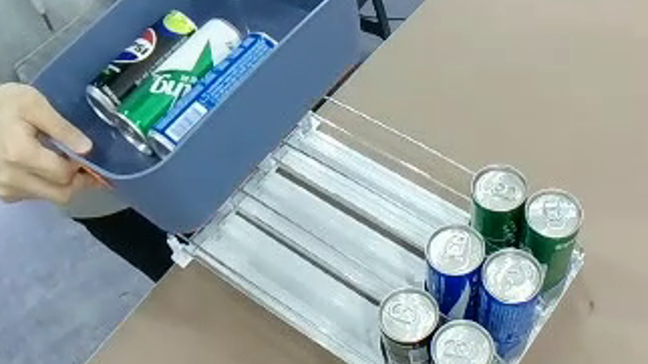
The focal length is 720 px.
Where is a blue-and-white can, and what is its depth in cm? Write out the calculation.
Location: (453, 250)
Opposite edges: (427, 272), (479, 272)
Span in pixels = 479 − 427 = 52 px
Physical span ≈ 4.5 cm
Distance from the camera = focal length × physical span ÷ span in pixels = 720 × 4.5 ÷ 52 = 62.3 cm
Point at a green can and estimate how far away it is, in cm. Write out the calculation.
Location: (552, 214)
Opposite edges: (524, 239), (576, 242)
Span in pixels = √((576 − 524)² + (242 − 239)²) = 52 px
Physical span ≈ 4.7 cm
Distance from the camera = focal length × physical span ÷ span in pixels = 720 × 4.7 ÷ 52 = 65.1 cm
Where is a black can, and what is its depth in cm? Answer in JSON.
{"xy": [463, 354], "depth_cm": 58.3}
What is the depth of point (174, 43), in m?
0.691
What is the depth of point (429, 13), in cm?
97.3
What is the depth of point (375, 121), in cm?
87.5
